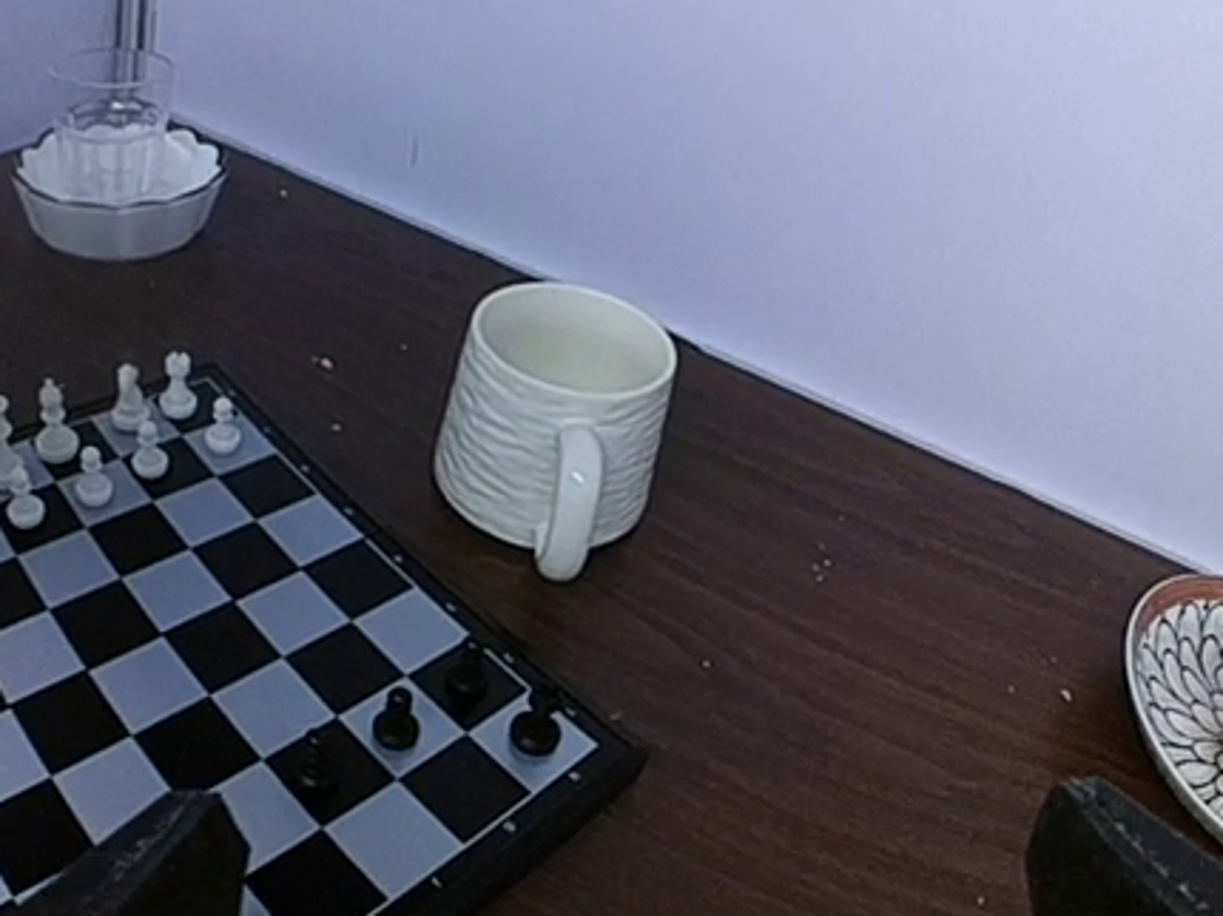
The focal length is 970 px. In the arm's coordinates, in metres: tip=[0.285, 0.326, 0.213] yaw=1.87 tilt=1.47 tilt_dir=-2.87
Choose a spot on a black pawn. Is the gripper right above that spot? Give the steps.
Black pawn: at (396, 726)
Going straight down, the gripper lands: below the picture
Gap right in the picture ~ -0.043 m
Gap up in the picture ~ 0.144 m
Picture right, in the arm's axes = (cos(yaw), sin(yaw)) = (cos(1.87), sin(1.87)) = (-0.295, 0.956)
Picture up, in the arm's axes = (-sin(yaw), cos(yaw)) = (-0.956, -0.295)
Move = gap right * picture right + gap up * picture up = -0.043 * (-0.295, 0.956) + 0.144 * (-0.956, -0.295) = (-0.125, -0.084) m
Goal = tip + move = (0.285, 0.326) + (-0.125, -0.084) = (0.160, 0.242) m
Distance to move = sqrt((-0.125)**2 + (-0.084)**2) = 0.151 m
Lined up (within 0.02 m)? 0.151 >= 0.02, so no
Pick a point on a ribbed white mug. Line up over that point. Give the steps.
Ribbed white mug: at (561, 393)
Going straight down, the gripper lands: below the picture
Gap right in the picture ~ -0.003 m
Gap up in the picture ~ 0.267 m
Picture right, in the arm's axes = (cos(yaw), sin(yaw)) = (cos(1.87), sin(1.87)) = (-0.295, 0.956)
Picture up, in the arm's axes = (-sin(yaw), cos(yaw)) = (-0.956, -0.295)
Move = gap right * picture right + gap up * picture up = -0.003 * (-0.295, 0.956) + 0.267 * (-0.956, -0.295) = (-0.254, -0.082) m
Goal = tip + move = (0.285, 0.326) + (-0.254, -0.082) = (0.031, 0.244) m
Distance to move = sqrt((-0.254)**2 + (-0.082)**2) = 0.267 m
Lined up before the move (within 0.02 m)? 0.267 >= 0.02, so no
